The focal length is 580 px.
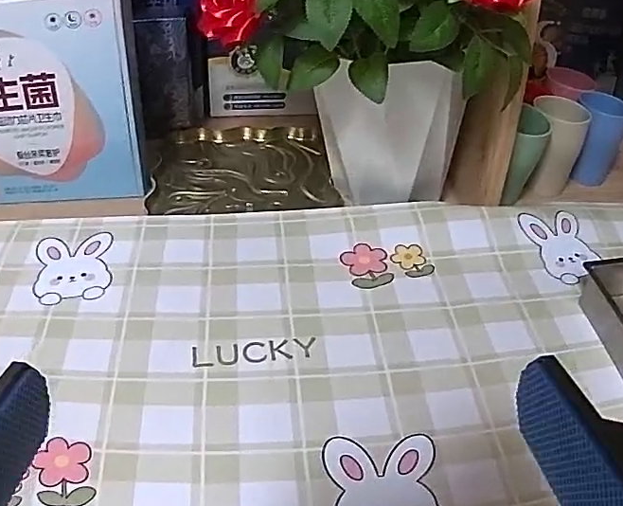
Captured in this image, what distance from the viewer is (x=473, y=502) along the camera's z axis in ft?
1.10

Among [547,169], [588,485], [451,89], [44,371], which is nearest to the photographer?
[588,485]

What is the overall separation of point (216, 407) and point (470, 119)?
0.39m

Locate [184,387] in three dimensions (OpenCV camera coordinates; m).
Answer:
(-0.089, 0.096, 0.400)

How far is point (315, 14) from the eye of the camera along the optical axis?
0.37m

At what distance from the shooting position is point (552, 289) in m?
0.49

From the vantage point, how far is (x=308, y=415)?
389mm

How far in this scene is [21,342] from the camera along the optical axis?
416 mm

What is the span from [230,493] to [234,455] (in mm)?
28

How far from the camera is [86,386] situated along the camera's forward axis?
0.39 metres

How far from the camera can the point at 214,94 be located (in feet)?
2.46

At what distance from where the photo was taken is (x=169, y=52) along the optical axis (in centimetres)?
65.2

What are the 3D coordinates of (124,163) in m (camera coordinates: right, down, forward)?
(-0.200, -0.094, 0.595)

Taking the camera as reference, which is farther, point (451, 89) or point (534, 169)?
point (534, 169)

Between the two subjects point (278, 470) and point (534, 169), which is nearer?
point (278, 470)

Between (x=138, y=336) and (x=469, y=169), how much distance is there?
37.8cm

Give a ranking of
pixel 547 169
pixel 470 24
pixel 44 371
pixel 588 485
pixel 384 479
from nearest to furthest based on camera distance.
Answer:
pixel 588 485 → pixel 384 479 → pixel 44 371 → pixel 470 24 → pixel 547 169

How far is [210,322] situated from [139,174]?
0.23m

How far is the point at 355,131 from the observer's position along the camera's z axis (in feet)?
1.75

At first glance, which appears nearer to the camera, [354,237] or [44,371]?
[44,371]

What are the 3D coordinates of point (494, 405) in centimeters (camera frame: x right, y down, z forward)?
(13.2, 11.1, 39.8)

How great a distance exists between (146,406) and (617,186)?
0.62 m

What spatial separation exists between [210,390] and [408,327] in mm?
162
